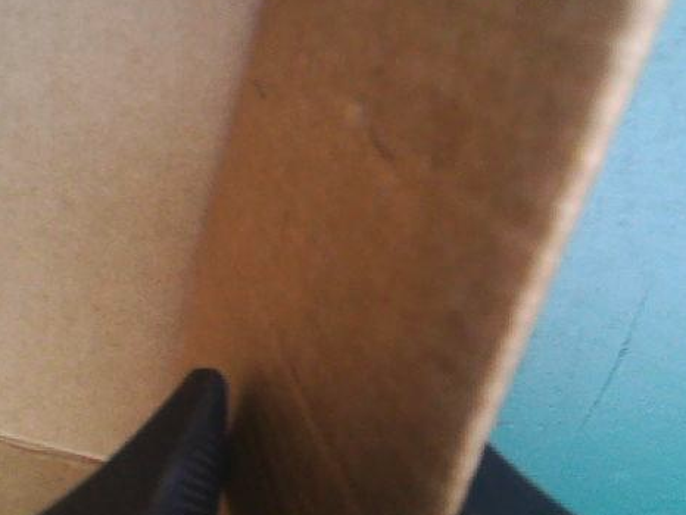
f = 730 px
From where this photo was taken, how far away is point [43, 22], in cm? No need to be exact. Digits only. 17
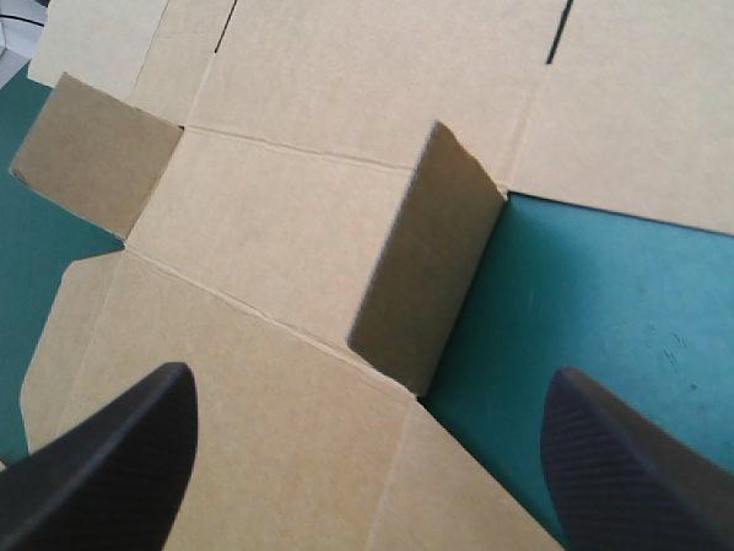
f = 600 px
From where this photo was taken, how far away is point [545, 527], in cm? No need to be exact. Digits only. 22
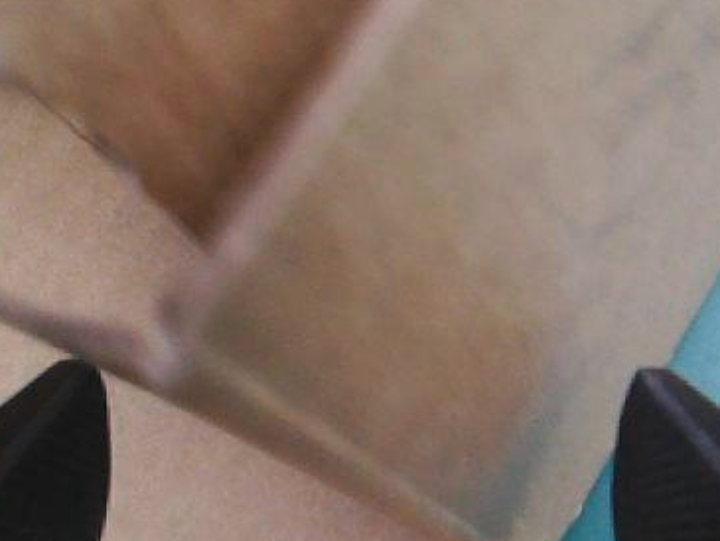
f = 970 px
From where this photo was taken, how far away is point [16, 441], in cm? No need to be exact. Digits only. 10
